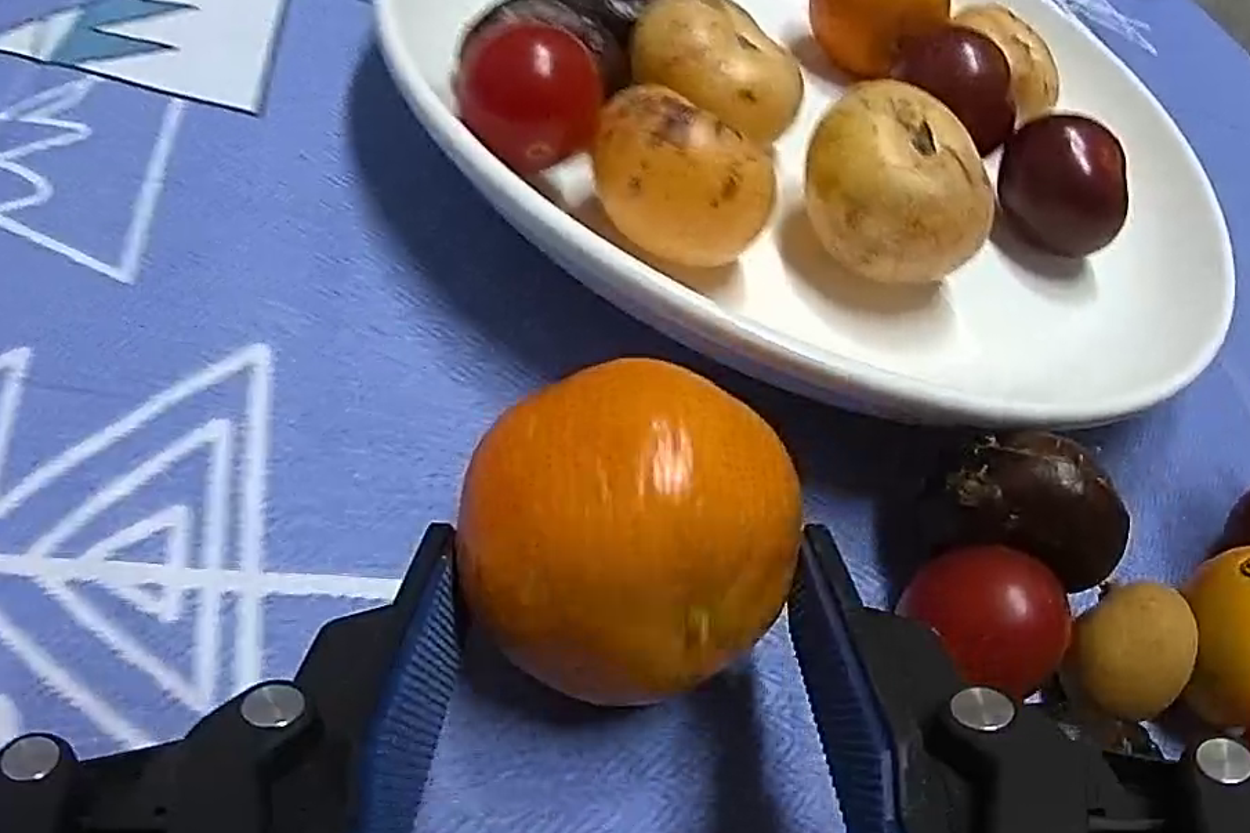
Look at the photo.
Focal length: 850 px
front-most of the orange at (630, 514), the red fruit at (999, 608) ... The orange.
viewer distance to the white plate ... 19.7cm.
